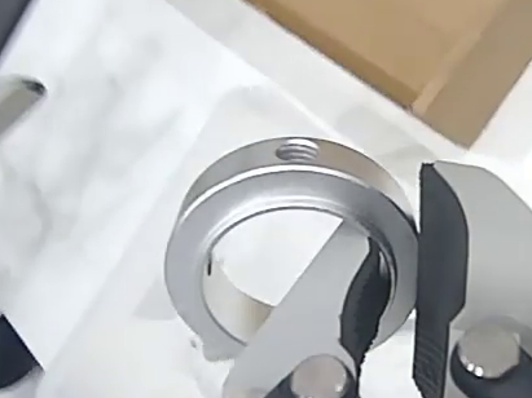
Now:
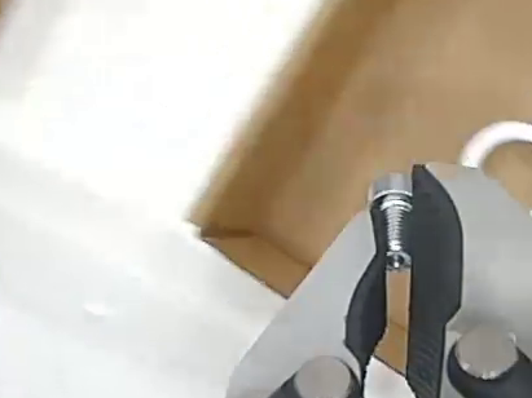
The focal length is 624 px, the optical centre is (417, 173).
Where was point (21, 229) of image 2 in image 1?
hidden
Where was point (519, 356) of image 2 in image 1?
on the gripper
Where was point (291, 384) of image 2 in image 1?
on the gripper
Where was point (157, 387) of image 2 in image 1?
out of view
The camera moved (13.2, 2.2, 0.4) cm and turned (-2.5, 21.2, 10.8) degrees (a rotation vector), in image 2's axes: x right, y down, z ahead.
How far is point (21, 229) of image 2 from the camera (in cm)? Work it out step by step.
Same point in image 1: hidden, so can't triangulate
Depth by eye ≈ 31.1 cm
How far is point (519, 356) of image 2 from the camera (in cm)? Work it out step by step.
Same point in image 1: it moves with the camera, so can't triangulate
Depth by eye ≈ 8.6 cm
